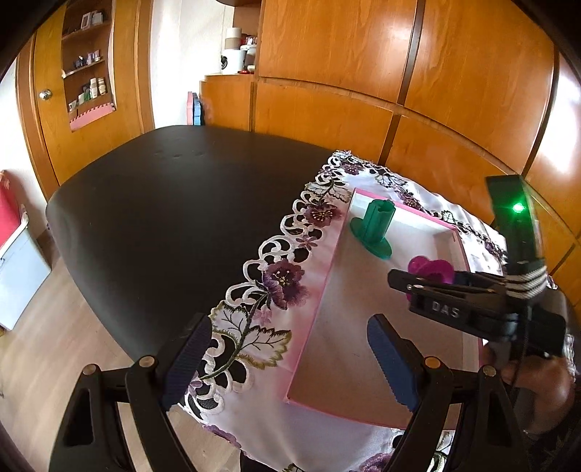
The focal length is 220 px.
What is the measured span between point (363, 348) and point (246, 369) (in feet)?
0.356

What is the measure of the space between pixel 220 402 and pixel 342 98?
609mm

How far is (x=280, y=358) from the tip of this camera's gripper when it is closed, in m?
0.072

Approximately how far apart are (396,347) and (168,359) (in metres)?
0.090

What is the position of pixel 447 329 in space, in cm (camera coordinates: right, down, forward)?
(18.7, 8.9, 20.3)

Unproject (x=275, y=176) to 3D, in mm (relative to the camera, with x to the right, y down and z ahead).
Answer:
(-24, -140, 387)

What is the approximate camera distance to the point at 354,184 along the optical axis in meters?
0.392

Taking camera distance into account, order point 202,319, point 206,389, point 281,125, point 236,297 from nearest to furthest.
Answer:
1. point 202,319
2. point 206,389
3. point 236,297
4. point 281,125

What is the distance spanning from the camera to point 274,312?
20.9 cm

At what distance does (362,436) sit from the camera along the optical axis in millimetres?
134

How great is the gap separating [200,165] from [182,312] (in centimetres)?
33.0

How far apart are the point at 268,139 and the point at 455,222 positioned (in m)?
0.494

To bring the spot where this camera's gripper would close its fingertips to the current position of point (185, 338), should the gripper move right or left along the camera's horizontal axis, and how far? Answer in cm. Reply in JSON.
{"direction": "left", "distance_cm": 4.3}

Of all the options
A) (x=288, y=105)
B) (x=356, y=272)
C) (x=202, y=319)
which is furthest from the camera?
(x=288, y=105)

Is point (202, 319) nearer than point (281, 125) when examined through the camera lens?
Yes

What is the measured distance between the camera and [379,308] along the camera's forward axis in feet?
0.723

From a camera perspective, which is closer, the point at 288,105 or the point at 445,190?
the point at 445,190

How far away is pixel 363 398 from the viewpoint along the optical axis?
0.510ft

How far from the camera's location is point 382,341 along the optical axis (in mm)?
90

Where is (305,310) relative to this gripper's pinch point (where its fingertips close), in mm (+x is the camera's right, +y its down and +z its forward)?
(17, 21, 82)

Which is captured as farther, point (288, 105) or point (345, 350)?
point (288, 105)

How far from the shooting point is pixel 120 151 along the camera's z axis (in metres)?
0.480

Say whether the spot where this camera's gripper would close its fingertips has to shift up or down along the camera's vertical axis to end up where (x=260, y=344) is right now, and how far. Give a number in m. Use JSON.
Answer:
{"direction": "down", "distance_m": 0.045}

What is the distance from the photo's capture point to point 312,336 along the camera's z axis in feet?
0.638

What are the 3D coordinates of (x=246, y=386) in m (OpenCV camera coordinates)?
(-0.035, 0.110, 0.159)

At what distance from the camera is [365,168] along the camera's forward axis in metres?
0.440
